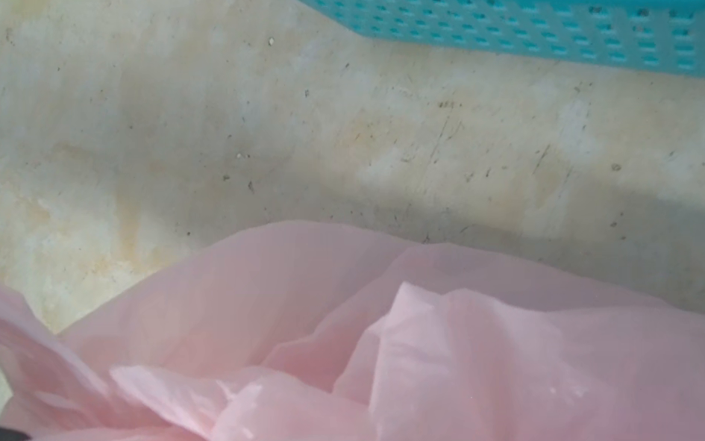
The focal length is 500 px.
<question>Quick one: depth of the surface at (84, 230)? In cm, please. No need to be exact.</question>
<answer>Around 36cm</answer>
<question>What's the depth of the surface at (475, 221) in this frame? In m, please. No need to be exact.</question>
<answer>Around 0.21m</answer>
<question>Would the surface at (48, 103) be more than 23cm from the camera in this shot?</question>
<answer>Yes</answer>
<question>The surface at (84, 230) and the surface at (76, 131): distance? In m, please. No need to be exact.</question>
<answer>Around 0.08m</answer>
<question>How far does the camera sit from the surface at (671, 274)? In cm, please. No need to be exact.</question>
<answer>Around 17cm</answer>
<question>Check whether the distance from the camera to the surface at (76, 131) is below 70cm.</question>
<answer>Yes</answer>
